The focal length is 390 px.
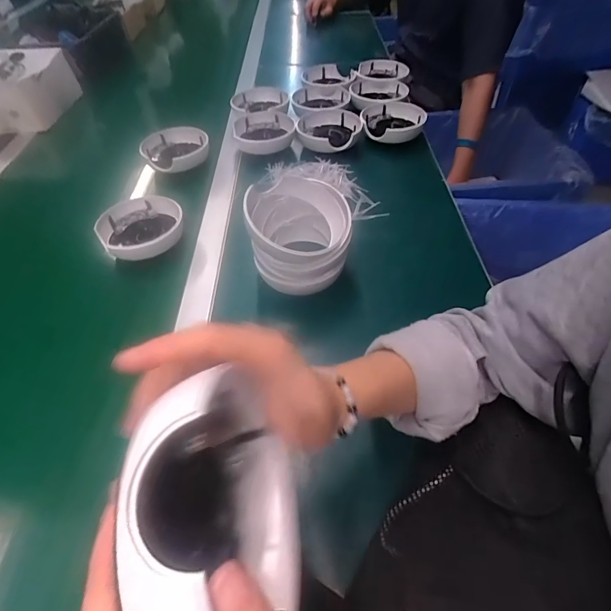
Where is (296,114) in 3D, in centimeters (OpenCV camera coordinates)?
(-1.8, -38.7, 78.0)

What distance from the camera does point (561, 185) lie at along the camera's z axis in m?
0.87

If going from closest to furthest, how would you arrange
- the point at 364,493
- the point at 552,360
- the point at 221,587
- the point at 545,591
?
the point at 221,587, the point at 545,591, the point at 552,360, the point at 364,493

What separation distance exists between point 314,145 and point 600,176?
4.821 feet

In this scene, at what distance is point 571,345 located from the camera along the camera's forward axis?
0.858 feet

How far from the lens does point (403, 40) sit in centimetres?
121.1

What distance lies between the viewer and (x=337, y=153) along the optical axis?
2.219 ft

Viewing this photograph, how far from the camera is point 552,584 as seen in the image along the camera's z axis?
24.0cm

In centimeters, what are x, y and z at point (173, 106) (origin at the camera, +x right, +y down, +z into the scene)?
(-49.5, -74.6, 144.3)

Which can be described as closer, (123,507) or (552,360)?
(123,507)

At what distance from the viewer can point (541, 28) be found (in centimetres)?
176.2

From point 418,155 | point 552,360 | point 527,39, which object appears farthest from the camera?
point 527,39

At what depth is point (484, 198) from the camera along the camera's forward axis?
861mm

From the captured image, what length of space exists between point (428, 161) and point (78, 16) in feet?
3.19

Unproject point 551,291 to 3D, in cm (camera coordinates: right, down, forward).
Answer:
(17.8, -1.0, 27.8)

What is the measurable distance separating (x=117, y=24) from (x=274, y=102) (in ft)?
2.23

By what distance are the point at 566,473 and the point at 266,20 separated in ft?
5.48

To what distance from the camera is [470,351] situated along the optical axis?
30.8cm

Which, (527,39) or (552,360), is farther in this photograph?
(527,39)

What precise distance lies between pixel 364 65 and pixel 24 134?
29.15 inches

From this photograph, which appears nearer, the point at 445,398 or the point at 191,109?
the point at 445,398

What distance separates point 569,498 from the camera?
27.4cm

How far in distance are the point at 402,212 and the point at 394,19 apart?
145.8 cm
